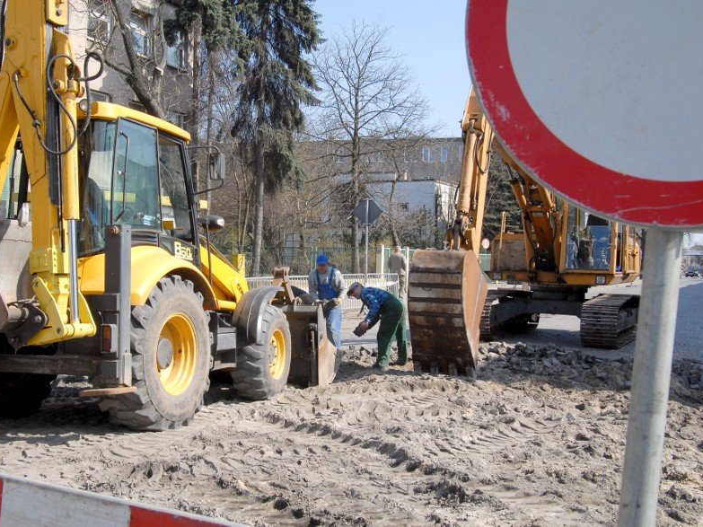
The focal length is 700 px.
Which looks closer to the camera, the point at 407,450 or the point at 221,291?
the point at 407,450

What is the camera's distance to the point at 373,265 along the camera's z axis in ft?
79.3

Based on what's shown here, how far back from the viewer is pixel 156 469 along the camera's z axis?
483cm

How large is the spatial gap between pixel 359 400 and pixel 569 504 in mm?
3145

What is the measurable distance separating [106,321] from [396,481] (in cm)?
246

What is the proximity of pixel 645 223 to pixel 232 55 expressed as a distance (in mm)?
22143

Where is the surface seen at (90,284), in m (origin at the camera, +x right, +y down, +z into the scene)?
(-2.06, 0.16, 5.49)

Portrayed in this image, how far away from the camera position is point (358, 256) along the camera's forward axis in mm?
22787

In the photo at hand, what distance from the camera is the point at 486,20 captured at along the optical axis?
1.60 m

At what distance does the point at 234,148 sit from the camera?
83.3 ft

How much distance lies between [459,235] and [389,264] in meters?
11.9

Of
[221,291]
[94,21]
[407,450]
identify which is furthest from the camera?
[94,21]

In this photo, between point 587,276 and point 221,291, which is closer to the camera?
point 221,291

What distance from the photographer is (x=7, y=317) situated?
4910 mm

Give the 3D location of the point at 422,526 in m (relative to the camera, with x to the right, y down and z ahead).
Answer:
(0.40, 1.49, 3.97)

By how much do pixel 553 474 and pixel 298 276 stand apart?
13.8 meters

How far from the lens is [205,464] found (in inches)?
195

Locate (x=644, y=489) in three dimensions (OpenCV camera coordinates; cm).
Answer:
(62, 48, 149)

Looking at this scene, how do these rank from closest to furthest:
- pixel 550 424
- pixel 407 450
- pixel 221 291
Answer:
pixel 407 450 < pixel 550 424 < pixel 221 291

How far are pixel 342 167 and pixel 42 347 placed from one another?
26.1 metres

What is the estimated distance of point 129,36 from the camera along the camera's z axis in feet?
57.2

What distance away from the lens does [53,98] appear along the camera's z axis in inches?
206
